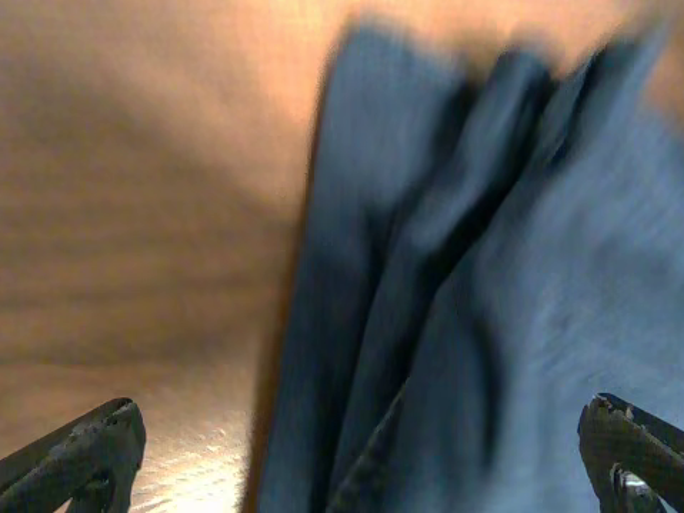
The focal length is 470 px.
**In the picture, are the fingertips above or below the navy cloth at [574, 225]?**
The fingertips appear below the navy cloth at [574, 225] in the picture.

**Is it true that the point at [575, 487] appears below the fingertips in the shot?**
Yes.

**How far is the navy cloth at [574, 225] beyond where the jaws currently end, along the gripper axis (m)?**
Around 0.113 m forward.

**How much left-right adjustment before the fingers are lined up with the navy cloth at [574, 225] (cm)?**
About 9.1 cm right, I think.

